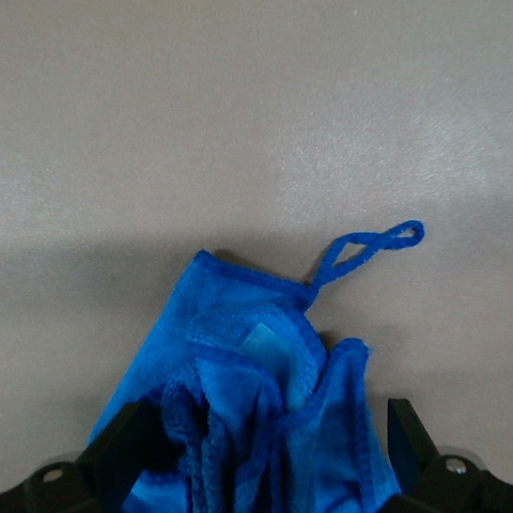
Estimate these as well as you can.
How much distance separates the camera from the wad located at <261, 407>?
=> The camera sees the wad located at <261, 407> at a depth of 13.6 centimeters.
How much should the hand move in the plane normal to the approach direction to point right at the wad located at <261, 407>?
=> Lining up the fingers on the wad located at <261, 407> means moving them 0.1 centimeters to the left and 1.4 centimeters up.
